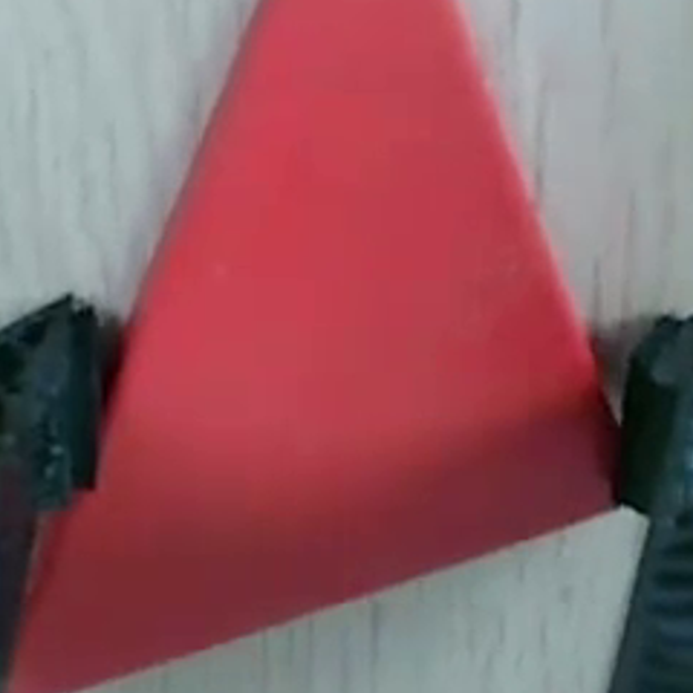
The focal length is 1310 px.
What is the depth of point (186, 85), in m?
0.110
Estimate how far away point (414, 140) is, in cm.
10.9
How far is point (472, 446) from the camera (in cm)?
12.0
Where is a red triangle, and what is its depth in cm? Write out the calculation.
Position in the image: (356, 405)
Endpoints: (163, 239), (602, 399)
Apparent size = √((602 - 163)² + (399 - 239)²) = 467 px
Physical size ≈ 4.2 cm
Depth = focal length · physical size / apparent size = 1310 · 4.2 / 467 = 11.8 cm
